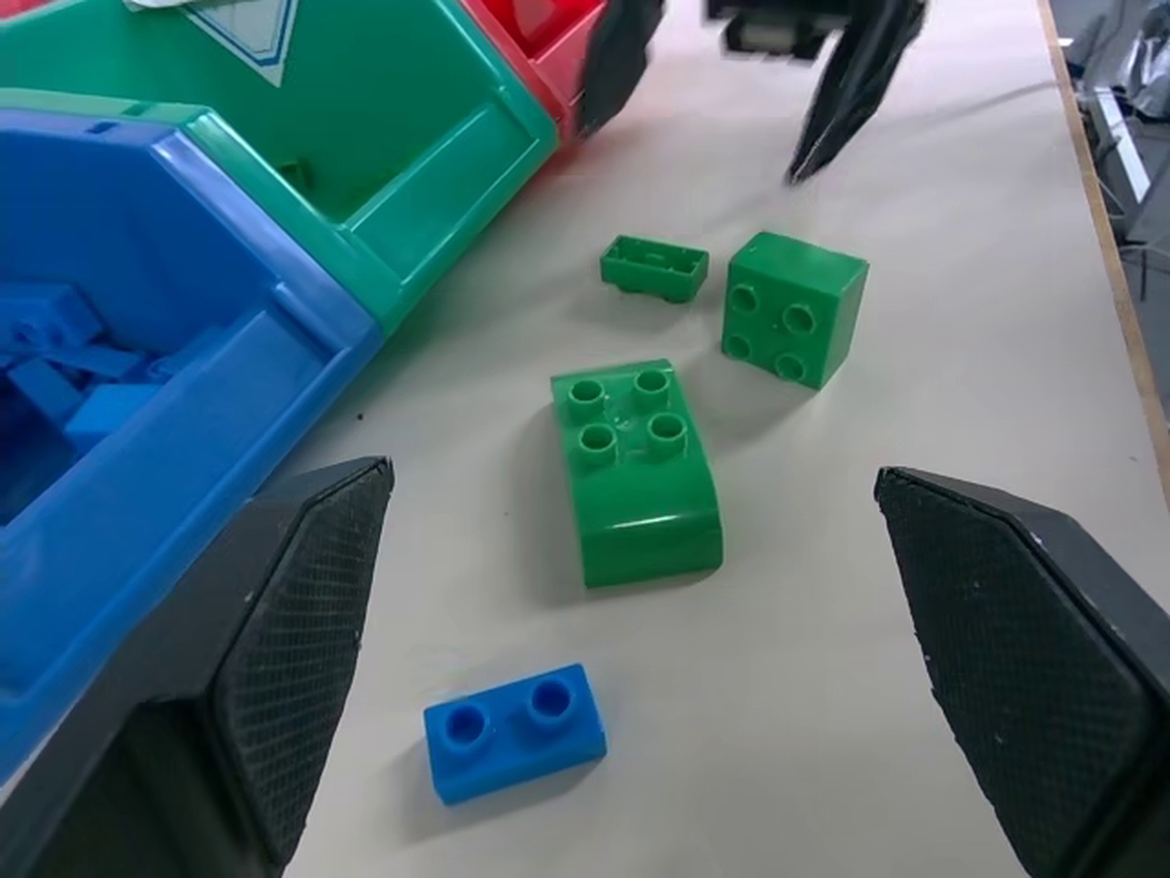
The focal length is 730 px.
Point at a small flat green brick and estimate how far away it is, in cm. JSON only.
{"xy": [651, 266], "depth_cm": 23.4}
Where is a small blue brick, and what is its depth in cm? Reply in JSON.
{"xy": [516, 732], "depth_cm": 13.1}
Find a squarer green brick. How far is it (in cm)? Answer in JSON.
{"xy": [792, 304], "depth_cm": 19.0}
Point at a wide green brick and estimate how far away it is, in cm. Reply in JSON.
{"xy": [637, 471], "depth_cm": 16.3}
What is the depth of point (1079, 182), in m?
0.267
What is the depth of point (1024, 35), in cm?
36.7
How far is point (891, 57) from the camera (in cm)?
23.1
